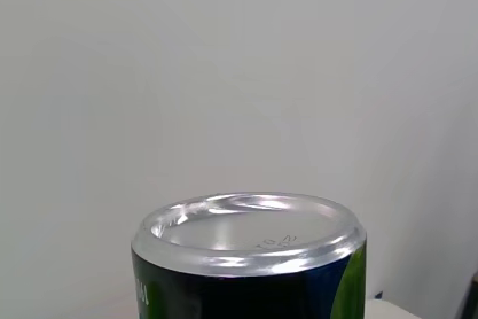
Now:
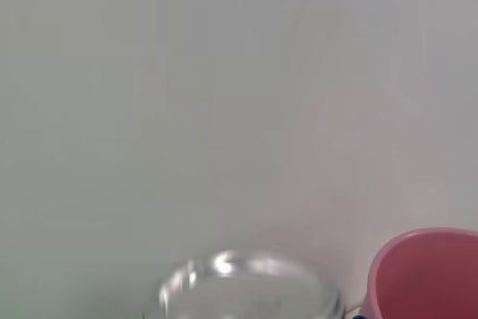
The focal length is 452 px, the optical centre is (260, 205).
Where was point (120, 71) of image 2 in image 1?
[2, 175]
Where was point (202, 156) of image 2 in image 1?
[66, 233]
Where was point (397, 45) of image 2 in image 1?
[212, 157]
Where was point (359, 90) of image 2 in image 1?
[189, 188]
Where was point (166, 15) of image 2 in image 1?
[33, 141]
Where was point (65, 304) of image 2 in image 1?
out of view
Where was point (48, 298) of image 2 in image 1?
out of view
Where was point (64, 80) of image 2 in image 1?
out of view
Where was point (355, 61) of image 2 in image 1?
[181, 168]
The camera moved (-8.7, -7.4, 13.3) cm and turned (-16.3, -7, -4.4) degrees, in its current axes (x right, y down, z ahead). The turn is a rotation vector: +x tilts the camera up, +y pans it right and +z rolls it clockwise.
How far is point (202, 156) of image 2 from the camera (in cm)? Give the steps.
In image 1: (66, 233)
Lens distortion: small
Without the rotation = (66, 233) rotated by (16.3, 7, 4.4) degrees = (128, 91)
Parallax in x = 128 - 202 = -74 px
Pixels from centre = 128 - 260 = -132 px
Depth = (focal length · move right - pixels from centre · move ahead) / parallax = (452 · (-8.7) - (-132) · 13.3) / (-74) = (-3932.4 - (-1755.6)) / (-74) = -2176.8 / (-74) = 29.4 cm
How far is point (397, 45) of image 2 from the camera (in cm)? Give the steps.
In image 1: (212, 157)
Lens distortion: small
Without the rotation = (212, 157) rotated by (16.3, 7, 4.4) degrees = (276, 18)
Parallax in x = 276 - 397 = -121 px
Pixels from centre = 276 - 260 = 16 px
Depth = (focal length · move right - pixels from centre · move ahead) / parallax = (452 · (-8.7) - 16 · 13.3) / (-121) = (-3932.4 - 212.8) / (-121) = -4145.2 / (-121) = 34.3 cm
